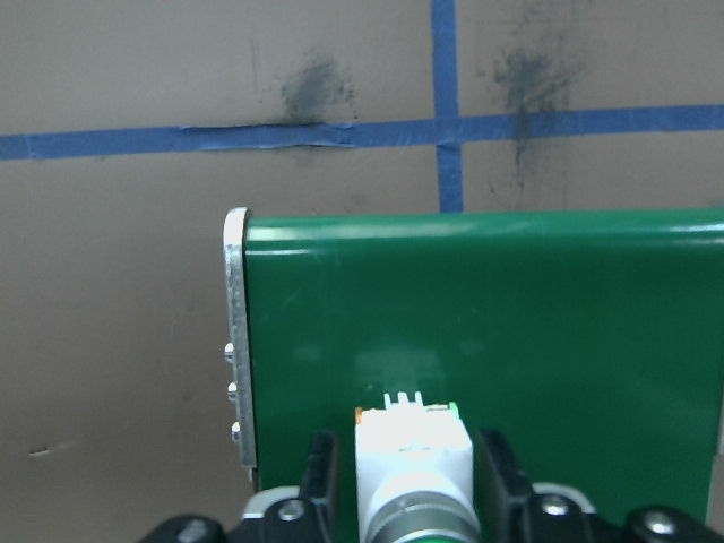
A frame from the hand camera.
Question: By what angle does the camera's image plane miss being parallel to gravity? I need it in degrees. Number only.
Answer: 79

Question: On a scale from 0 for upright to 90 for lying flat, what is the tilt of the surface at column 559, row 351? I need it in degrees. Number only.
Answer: 89

